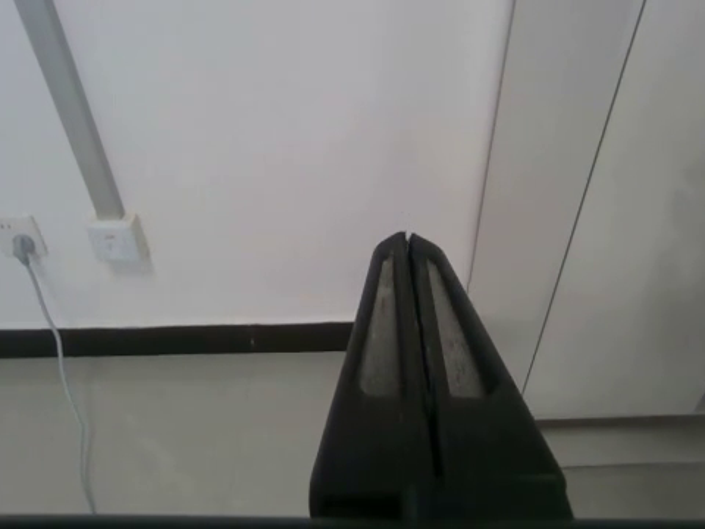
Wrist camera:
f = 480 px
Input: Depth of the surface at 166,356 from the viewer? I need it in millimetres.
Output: Approx. 837 millimetres
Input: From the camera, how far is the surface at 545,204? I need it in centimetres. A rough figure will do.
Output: Approx. 49 centimetres
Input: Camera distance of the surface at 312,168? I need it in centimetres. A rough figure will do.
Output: Approx. 67 centimetres
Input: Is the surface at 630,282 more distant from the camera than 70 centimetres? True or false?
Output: False
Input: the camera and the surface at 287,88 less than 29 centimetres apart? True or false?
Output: False
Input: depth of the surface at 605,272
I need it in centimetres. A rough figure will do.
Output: Approx. 47 centimetres
